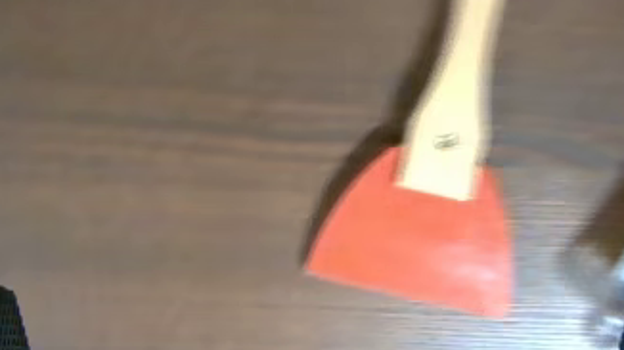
Q1. Which side edge of the image, right or left, would the orange scraper reach if pushed sideways along the longest route out?
A1. left

Q2. With y measured downward from the top of the image, whose center has the higher y number, the wooden handle or the orange scraper?
A2. the orange scraper

